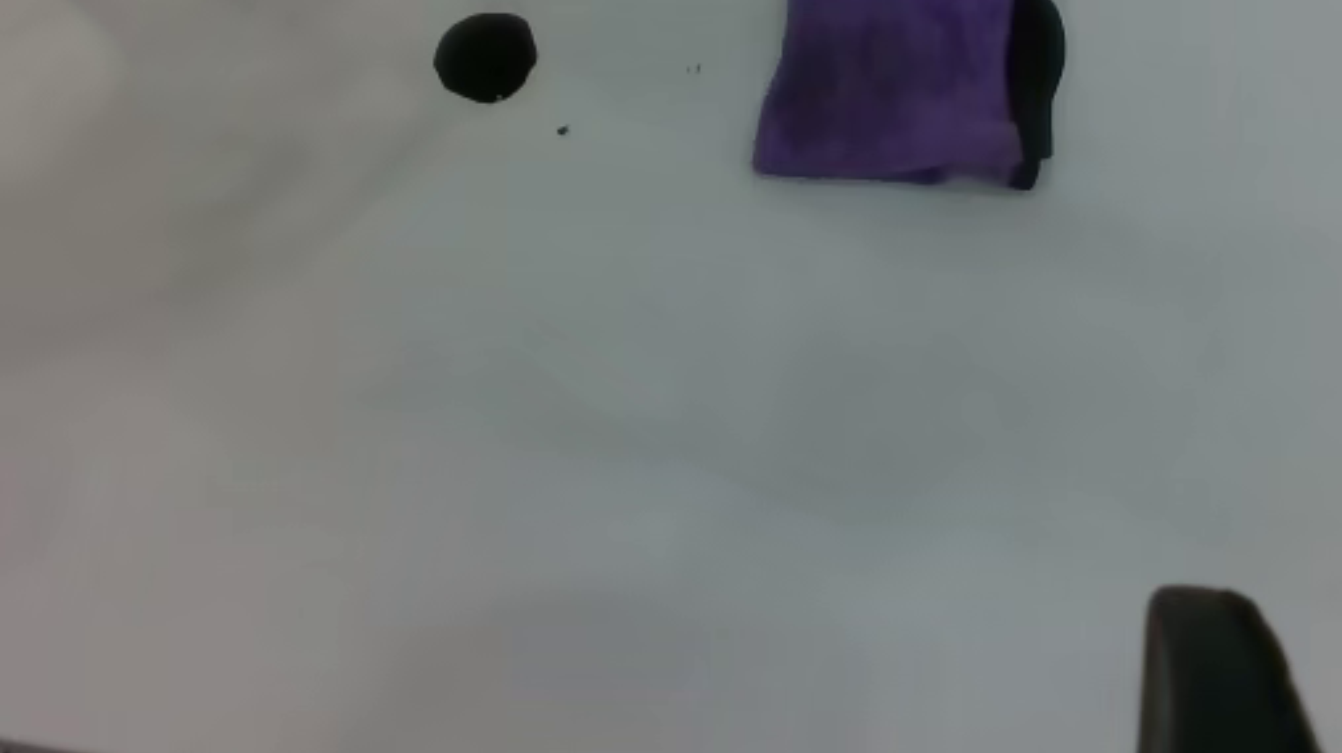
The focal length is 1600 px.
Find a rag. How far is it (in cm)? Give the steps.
Location: (899, 48)
Opposite edges: (786, 14), (1067, 52)
Apparent size = √((1067 - 786)² + (52 - 14)²) = 284 px
Actual size ≈ 10.6 cm
Distance from the camera = focal length · actual size / apparent size = 1600 · 10.6 / 284 = 59.7 cm
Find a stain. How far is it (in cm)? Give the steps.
Location: (482, 56)
Opposite edges: (434, 58), (534, 58)
Apparent size = 534 - 434 = 100 px
Actual size ≈ 3.8 cm
Distance from the camera = focal length · actual size / apparent size = 1600 · 3.8 / 100 = 60.8 cm
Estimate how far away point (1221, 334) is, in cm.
53.4
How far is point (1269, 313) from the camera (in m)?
0.54
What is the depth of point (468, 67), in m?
0.61
